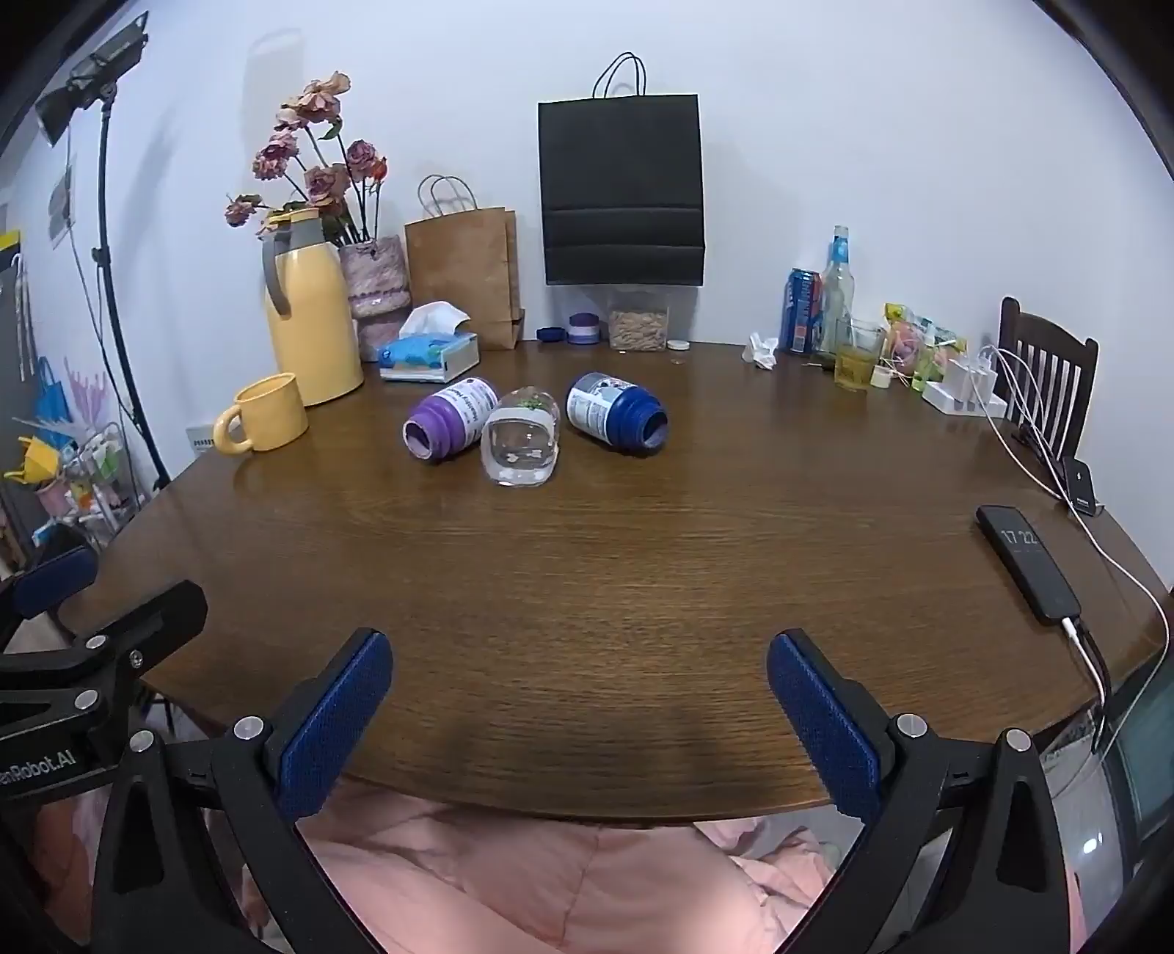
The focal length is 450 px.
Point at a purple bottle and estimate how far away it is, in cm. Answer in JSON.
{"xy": [446, 422], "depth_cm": 41.1}
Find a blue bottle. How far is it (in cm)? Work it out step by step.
Pixel: (617, 412)
Opposite edges: (571, 389), (667, 436)
Apparent span = √((667 - 571)² + (436 - 389)²) = 107 px
Physical span ≈ 10.4 cm
Distance = focal length × physical span / apparent span = 450 × 10.4 / 107 = 43.7 cm
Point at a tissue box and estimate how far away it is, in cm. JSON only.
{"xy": [438, 359], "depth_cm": 60.4}
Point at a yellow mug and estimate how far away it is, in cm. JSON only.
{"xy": [271, 409], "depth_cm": 45.9}
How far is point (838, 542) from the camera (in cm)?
31.4
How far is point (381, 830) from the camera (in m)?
0.21
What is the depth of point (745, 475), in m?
0.40
